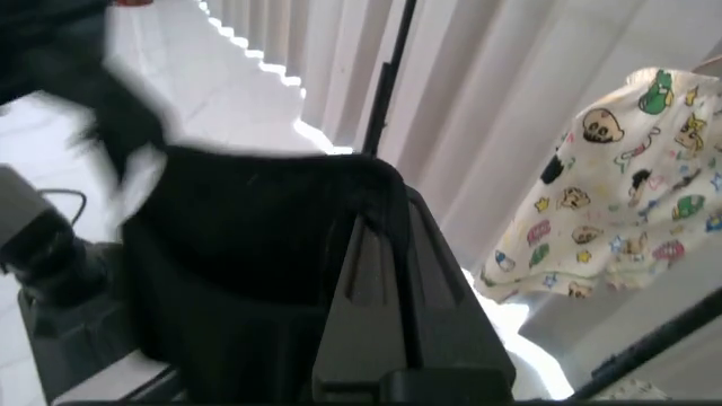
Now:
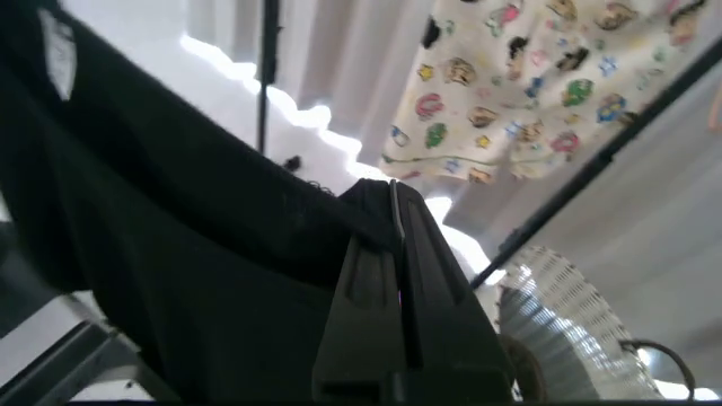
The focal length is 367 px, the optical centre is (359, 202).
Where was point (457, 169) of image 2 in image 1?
[555, 284]
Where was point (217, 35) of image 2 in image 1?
[324, 119]
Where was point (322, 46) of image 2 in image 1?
[418, 140]
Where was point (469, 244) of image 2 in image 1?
[548, 363]
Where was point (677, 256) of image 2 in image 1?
out of view
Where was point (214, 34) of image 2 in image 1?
[322, 119]
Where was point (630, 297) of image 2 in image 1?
out of view
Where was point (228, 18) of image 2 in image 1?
[337, 108]
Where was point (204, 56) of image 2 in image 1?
[310, 137]
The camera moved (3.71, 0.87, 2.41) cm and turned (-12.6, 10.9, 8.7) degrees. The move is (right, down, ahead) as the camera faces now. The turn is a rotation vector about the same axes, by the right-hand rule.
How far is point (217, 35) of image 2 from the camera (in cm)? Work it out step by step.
Match in image 1: (324, 119)
Lens distortion: small
Without the rotation = (324, 119) rotated by (12.6, -10.9, -8.7) degrees = (225, 36)
Disparity in x = 225 - 217 = 8 px, too small to triangulate
Depth by eye ~ 153.3 cm
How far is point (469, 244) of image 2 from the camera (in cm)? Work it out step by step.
Match in image 1: (548, 363)
Lens distortion: small
Without the rotation = (548, 363) rotated by (12.6, -10.9, -8.7) degrees = (472, 245)
Disparity in x = 472 - 469 = 3 px, too small to triangulate
Depth by eye ~ 132.7 cm
